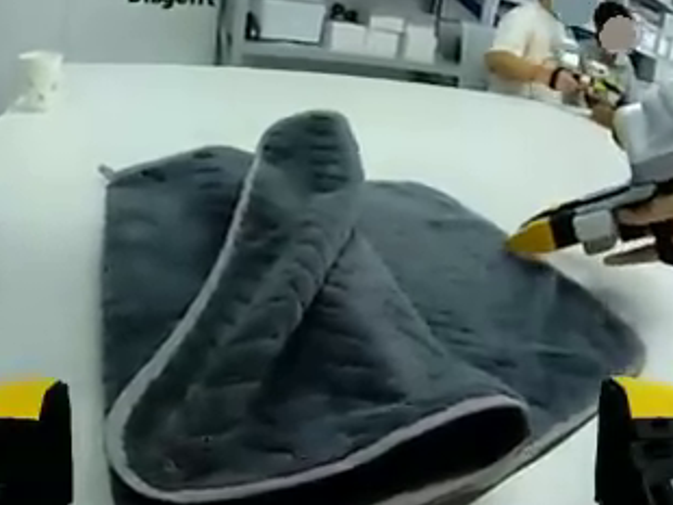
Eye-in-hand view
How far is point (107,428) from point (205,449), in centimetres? The distance is about 3.9 cm.
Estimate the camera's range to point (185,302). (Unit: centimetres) I'd estimate 24.8 cm.
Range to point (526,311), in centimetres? Maybe 30.7 cm.
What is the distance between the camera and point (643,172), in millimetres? I'd say 293 mm.
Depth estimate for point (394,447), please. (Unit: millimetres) The camera is 161 mm from point (394,447).
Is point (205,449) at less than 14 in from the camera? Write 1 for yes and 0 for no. 1
